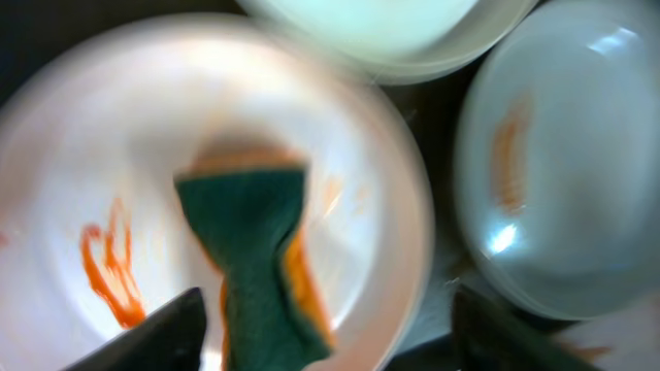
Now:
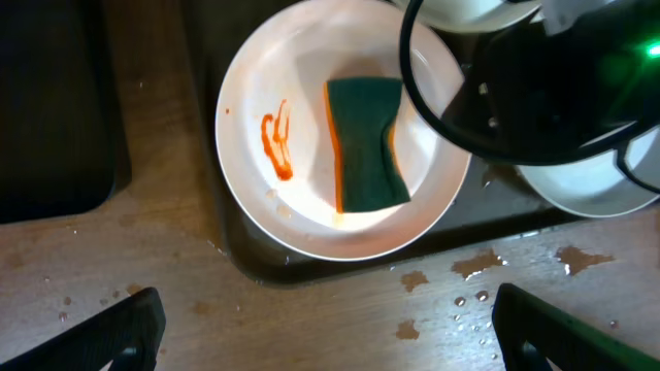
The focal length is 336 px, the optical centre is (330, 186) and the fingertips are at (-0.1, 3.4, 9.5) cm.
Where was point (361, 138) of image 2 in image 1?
[240, 270]
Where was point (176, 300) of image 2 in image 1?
out of view
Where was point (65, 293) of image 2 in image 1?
out of view
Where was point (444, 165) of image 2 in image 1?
[389, 270]
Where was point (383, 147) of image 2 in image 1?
[278, 276]
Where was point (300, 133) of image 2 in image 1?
[153, 248]
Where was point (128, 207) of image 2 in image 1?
out of view
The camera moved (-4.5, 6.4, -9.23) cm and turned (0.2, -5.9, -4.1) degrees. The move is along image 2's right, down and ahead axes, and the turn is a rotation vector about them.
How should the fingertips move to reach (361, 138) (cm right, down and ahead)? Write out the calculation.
In image 1: (240, 270)
Lens distortion: small
Corrected for the turn = (240, 270) rotated by (-0.2, 5.9, 4.1) degrees = (270, 264)
Parallax in y = 264 - 138 = 126 px
Pixels from centre = 264 - 186 = 78 px
Depth = (focal length × move down - pixels from centre × move ahead) / parallax = (336 × 6.4 - 78 × (-9.23)) / 126 = (2150.4 - (-719.94)) / 126 = 2870.34 / 126 = 22.8 cm
Right of the camera = (x - centre x) × depth / focal length = (361 - 330) × 22.8 / 336 = 2.1 cm
Down from the camera = (y - centre y) × depth / focal length = (138 - 186) × 22.8 / 336 = -3.3 cm
Offset = (right, down, depth) - fingertips = (2.1, -3.3, 22.8) - (-0.1, 3.4, 9.5) = (2.2, -6.7, 13.3) cm
Between the fingers? no
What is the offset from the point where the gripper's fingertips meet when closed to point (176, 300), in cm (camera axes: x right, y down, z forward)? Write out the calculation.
In image 1: out of view, so can't triangulate
Estimated depth ≈ 25.0 cm
Right of the camera = (x - centre x) × depth / focal length = (176 - 330) × 25.0 / 336 = -11.5 cm
Down from the camera = (y - centre y) × depth / focal length = (300 - 186) × 25.0 / 336 = 8.5 cm
Offset = (right, down, depth) - fingertips = (-11.5, 8.5, 25.0) - (-0.1, 3.4, 9.5) = (-11.4, 5.1, 15.5) cm
Between the fingers? no
